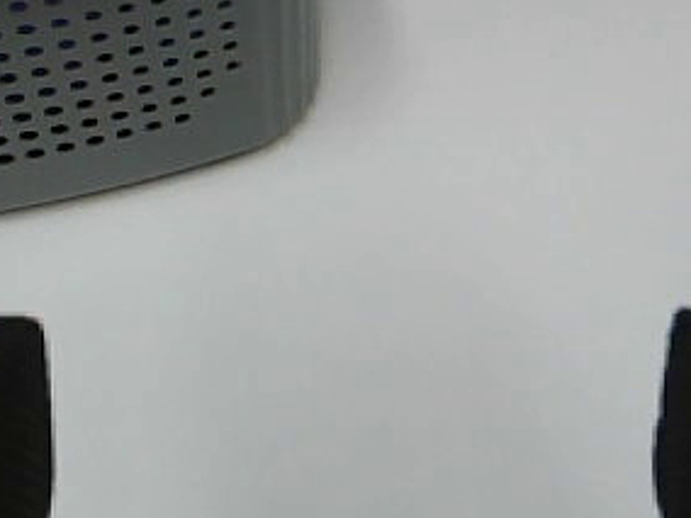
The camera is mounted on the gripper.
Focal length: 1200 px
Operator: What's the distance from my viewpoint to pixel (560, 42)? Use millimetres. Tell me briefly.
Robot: The range from the camera to pixel (560, 42) is 486 mm.
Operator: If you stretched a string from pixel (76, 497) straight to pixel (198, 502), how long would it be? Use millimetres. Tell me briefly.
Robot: Measured point to point, pixel (76, 497) and pixel (198, 502) are 38 mm apart.
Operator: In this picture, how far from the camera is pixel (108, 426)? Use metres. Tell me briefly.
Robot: From the lens, pixel (108, 426) is about 0.400 m away.
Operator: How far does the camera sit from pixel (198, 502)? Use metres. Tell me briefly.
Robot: Measured from the camera, pixel (198, 502) is 0.386 m away.
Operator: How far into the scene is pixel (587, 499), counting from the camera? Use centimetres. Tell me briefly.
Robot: Measured from the camera, pixel (587, 499) is 38.3 cm away.
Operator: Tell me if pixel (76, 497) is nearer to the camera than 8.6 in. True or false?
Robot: false
